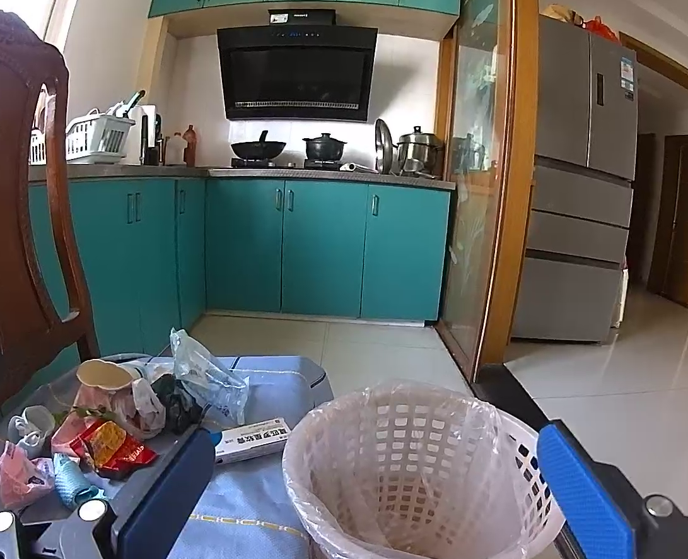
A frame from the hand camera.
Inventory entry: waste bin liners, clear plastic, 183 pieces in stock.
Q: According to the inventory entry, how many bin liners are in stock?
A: 183 pieces
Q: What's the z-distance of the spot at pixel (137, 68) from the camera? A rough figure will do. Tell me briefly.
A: Around 1.8 m.
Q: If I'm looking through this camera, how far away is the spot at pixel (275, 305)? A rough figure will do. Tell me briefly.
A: 2.1 m.
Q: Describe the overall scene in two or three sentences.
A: A gripper with blue pads reaches toward a lined plastic basket and a pile of rubbish on a blue surface. Behind them is a kitchen with teal cabinets, a black range hood and pots on the stove. A grey refrigerator stands to the right, and part of a dark wooden chair is on the left.
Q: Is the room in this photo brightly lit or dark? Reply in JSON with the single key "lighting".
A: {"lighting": "brightly lit"}
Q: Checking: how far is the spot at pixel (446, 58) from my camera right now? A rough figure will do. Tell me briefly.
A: Looks like 2.2 m.
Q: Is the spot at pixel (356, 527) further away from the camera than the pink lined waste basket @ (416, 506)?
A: No.
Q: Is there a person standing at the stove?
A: No, nobody is standing at the stove.
